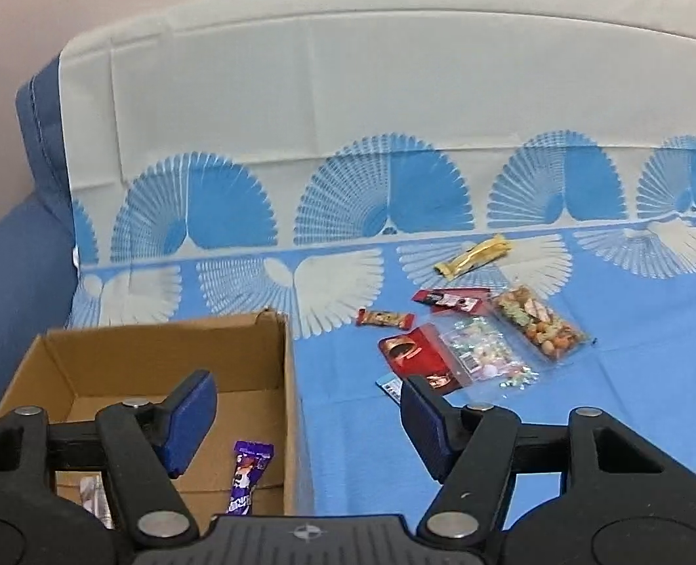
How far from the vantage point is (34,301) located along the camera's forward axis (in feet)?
1.878

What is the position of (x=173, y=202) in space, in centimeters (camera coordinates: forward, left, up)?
(69.8, 26.1, 12.0)

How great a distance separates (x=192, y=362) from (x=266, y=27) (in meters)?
0.485

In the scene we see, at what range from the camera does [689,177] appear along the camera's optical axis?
2.448 ft

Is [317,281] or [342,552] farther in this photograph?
[317,281]

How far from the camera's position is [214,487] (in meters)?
0.421

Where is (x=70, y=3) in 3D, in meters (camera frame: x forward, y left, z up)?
(0.698, 0.509, 0.521)

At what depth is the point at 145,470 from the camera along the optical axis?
0.068 metres

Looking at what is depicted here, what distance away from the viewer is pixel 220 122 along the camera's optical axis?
26.81 inches

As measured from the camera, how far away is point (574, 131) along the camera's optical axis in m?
0.720

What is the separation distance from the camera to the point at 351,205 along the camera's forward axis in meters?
0.723

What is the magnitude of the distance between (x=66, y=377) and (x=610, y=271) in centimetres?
74.8

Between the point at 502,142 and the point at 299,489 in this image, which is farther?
the point at 502,142

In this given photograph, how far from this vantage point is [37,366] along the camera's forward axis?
0.445 metres

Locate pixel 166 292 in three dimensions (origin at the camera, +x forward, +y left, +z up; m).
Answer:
(0.694, 0.268, -0.015)

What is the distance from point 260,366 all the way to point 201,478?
0.134 m

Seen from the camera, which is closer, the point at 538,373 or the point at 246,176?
the point at 538,373

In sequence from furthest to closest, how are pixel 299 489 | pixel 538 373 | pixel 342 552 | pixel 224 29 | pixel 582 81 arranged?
pixel 582 81 → pixel 224 29 → pixel 538 373 → pixel 299 489 → pixel 342 552

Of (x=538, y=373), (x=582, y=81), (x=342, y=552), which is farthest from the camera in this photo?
(x=582, y=81)

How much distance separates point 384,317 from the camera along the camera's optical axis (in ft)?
2.087

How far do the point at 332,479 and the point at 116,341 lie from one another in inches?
10.43

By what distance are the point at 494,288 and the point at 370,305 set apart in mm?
175

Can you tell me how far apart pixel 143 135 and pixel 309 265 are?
324 millimetres
